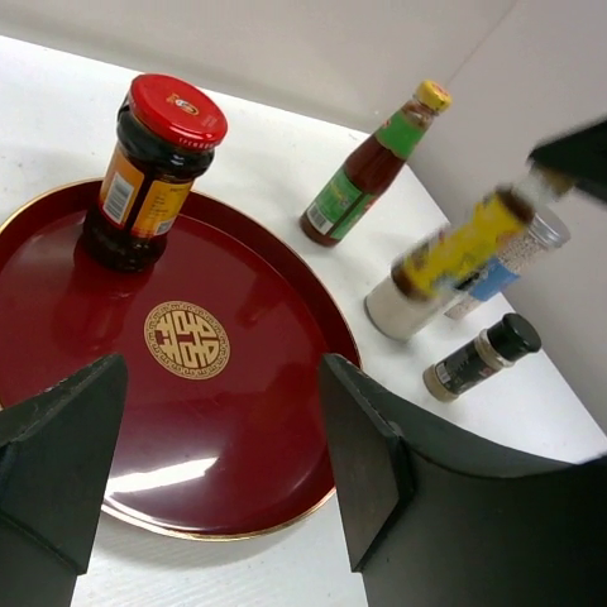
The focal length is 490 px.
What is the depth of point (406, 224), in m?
0.687
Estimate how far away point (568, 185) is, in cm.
31.7
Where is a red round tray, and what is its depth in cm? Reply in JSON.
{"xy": [224, 331], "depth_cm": 40.0}
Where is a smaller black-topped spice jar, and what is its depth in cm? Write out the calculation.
Position in the image: (502, 344)
Endpoints: (428, 386), (533, 326)
Size in the image = √((533 - 428)² + (386 - 326)²) = 121 px
Physical size ≈ 11.0 cm
Depth = focal length · physical size / size in the image = 490 · 11.0 / 121 = 44.5 cm
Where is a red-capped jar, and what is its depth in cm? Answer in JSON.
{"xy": [171, 127], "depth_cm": 29.1}
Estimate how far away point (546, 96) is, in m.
0.706
